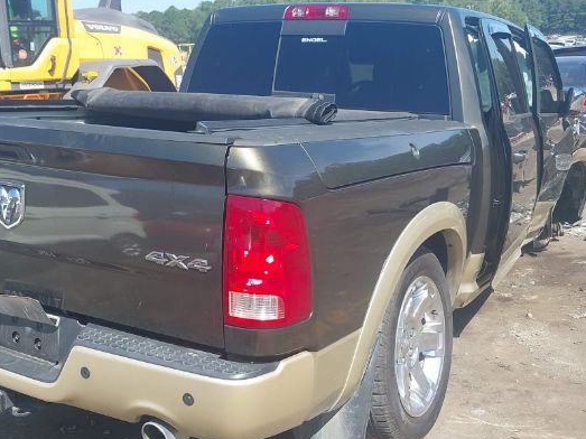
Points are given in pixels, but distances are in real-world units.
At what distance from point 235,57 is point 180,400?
9.34 feet

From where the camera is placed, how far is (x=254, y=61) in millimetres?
4774

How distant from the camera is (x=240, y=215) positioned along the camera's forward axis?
96.9 inches

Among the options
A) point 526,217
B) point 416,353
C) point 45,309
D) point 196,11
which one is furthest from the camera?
point 196,11

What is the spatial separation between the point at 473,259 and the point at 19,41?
24.7ft

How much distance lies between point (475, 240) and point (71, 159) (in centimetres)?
238

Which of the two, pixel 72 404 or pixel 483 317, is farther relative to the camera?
pixel 483 317

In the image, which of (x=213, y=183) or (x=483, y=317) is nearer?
(x=213, y=183)

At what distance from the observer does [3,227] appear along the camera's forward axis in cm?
300

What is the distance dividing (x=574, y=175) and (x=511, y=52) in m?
2.75

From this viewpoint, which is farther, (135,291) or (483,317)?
(483,317)

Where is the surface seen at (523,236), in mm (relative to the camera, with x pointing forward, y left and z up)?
(5521, -1656, -124)

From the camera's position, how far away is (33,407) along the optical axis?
323 centimetres

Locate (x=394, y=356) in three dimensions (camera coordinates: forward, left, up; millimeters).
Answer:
(3348, -444, -598)

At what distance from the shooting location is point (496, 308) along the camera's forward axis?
226 inches

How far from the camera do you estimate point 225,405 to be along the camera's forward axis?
2475 mm

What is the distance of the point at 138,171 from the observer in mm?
2587

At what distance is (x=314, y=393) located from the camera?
2.71m

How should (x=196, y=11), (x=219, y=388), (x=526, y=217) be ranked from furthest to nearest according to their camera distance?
(x=196, y=11) > (x=526, y=217) > (x=219, y=388)

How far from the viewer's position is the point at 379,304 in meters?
3.04

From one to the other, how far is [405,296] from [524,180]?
2012mm

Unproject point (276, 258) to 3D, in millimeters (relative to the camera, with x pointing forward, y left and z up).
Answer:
(2508, 56, -127)

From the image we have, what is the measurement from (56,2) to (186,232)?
28.2 ft
